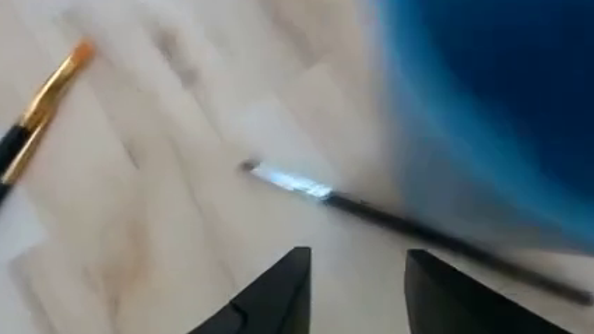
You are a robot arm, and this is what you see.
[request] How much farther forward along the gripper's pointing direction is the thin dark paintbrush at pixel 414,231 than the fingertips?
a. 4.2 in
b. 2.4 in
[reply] b
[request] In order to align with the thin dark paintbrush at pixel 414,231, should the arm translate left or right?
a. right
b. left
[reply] a
